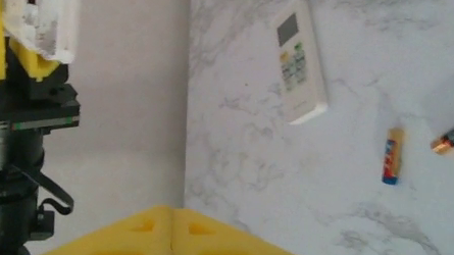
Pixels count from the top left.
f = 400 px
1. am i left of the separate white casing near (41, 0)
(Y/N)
N
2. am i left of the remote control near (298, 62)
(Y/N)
Y
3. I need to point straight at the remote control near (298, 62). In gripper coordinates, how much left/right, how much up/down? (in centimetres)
right by 13 cm, down by 9 cm
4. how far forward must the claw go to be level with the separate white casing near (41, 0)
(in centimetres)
roughly 11 cm
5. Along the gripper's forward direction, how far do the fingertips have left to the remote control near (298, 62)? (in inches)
roughly 12 in
